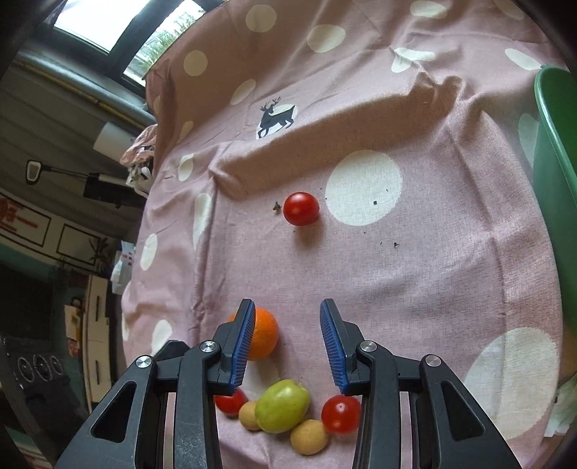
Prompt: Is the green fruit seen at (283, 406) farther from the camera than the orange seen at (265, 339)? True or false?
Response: False.

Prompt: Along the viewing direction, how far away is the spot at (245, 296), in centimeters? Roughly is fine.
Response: Around 20 cm.

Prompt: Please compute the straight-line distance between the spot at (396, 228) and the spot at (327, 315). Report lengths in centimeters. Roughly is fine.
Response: Around 8 cm.

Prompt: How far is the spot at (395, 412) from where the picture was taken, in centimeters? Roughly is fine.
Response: Around 4 cm.

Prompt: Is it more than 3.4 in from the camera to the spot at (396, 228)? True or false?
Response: True.

